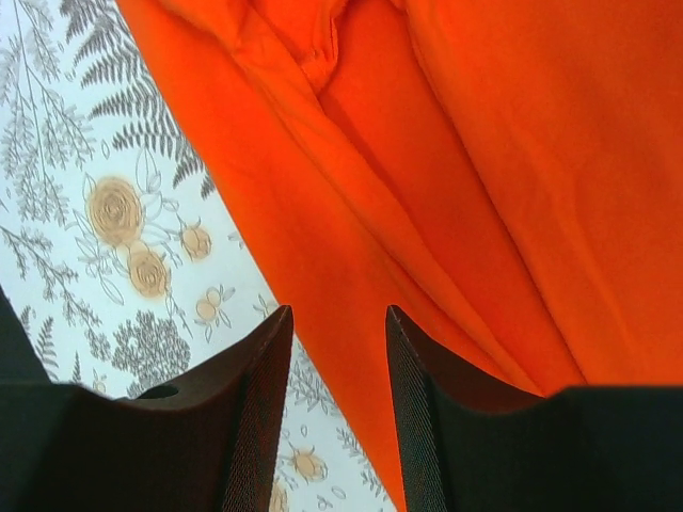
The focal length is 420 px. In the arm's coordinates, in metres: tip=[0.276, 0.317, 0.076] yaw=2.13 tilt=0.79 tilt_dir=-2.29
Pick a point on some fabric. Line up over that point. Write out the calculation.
Fabric: pixel (463, 164)
Where the gripper would land: (371, 287)
Error right in the picture: about 0.040 m
Error up in the picture: about 0.056 m
Picture right, in the arm's axes = (cos(yaw), sin(yaw)) = (cos(2.13), sin(2.13)) = (-0.531, 0.848)
Picture up, in the arm's axes = (-sin(yaw), cos(yaw)) = (-0.848, -0.531)
Move = error right * picture right + error up * picture up = 0.040 * (-0.531, 0.848) + 0.056 * (-0.848, -0.531) = (-0.069, 0.004) m
Target = tip + move = (0.276, 0.317) + (-0.069, 0.004) = (0.207, 0.321) m
Length of the move = sqrt((-0.069)^2 + 0.004^2) = 0.069 m
Lined up to begin with (within 0.02 m)? 0.069 >= 0.02, so no
